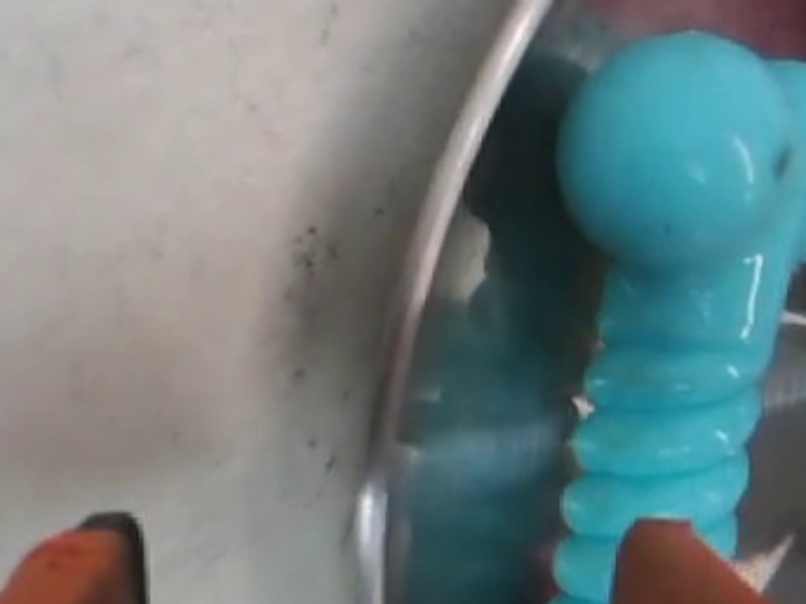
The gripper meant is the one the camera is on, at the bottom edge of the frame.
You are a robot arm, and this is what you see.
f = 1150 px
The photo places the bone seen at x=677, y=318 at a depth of 16 centimeters.
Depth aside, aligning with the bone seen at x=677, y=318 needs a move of 4 centimeters to the right and 1 centimeter up.
